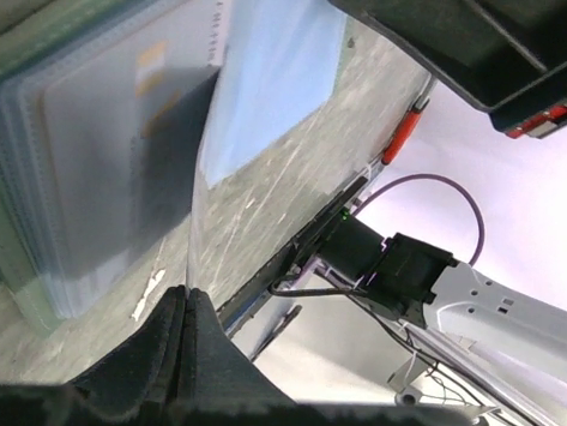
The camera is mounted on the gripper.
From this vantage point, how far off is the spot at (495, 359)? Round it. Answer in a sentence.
The camera is separated from the spot at (495, 359) by 94 cm.

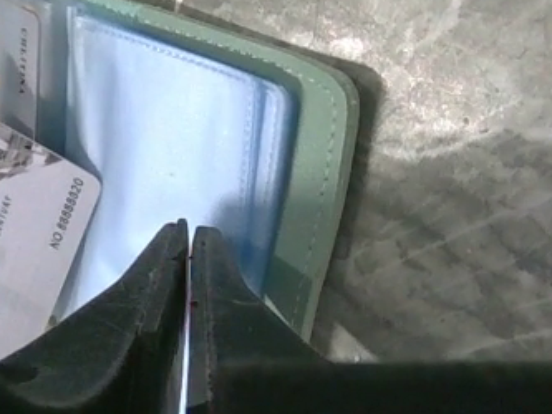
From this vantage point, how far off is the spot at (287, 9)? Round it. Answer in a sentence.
The camera is separated from the spot at (287, 9) by 13 cm.

